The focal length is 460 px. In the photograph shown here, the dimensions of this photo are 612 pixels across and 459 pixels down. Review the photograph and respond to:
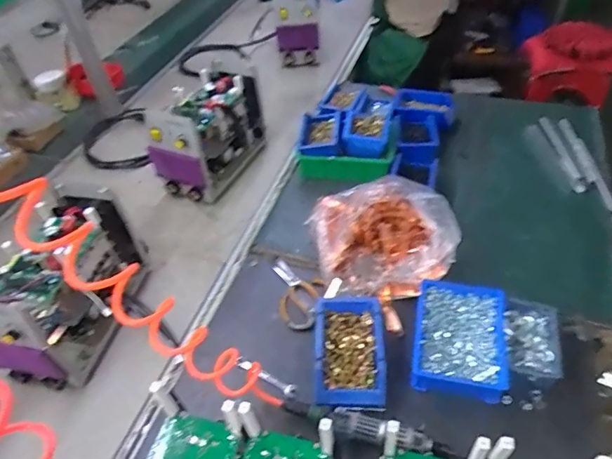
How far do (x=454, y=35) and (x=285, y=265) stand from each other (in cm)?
113.2

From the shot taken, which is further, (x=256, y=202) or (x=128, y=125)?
(x=128, y=125)

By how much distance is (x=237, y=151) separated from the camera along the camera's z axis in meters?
1.224

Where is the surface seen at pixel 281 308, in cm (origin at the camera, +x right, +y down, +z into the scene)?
(-4.8, 15.7, 91.2)

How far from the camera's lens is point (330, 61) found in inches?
64.01

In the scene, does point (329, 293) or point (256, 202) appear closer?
point (329, 293)

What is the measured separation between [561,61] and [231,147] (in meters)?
1.464

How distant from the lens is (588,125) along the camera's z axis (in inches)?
47.07

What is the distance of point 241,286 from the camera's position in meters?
0.975

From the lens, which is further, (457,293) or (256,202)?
(256,202)

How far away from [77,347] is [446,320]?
693mm

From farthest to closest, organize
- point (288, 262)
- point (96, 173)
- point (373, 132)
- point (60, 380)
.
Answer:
point (96, 173), point (373, 132), point (288, 262), point (60, 380)

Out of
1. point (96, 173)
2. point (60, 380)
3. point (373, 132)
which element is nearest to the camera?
point (60, 380)

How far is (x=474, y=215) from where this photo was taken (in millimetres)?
1038

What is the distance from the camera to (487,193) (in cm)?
107.7

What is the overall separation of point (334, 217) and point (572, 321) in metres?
0.473

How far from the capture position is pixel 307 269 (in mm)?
1005

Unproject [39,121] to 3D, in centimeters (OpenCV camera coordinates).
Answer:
(-85.7, -34.9, 147.9)

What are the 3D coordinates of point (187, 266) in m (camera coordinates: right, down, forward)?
(-0.261, 0.081, 1.014)

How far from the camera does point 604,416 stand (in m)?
1.245

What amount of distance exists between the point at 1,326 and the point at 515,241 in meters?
0.966

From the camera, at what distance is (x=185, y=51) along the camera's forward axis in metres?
1.841

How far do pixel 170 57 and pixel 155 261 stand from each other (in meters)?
1.054
